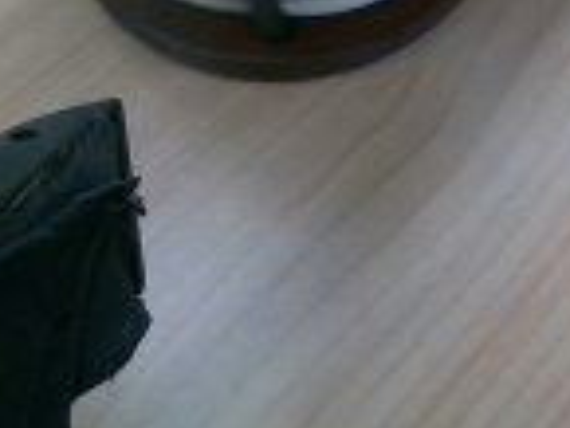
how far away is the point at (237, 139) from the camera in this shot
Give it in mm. 190 millimeters
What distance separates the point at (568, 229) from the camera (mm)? 176 millimeters
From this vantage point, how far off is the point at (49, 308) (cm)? 8 centimeters
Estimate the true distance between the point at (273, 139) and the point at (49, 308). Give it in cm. 11 centimeters
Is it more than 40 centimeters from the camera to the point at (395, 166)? no
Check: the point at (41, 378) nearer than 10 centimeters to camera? yes
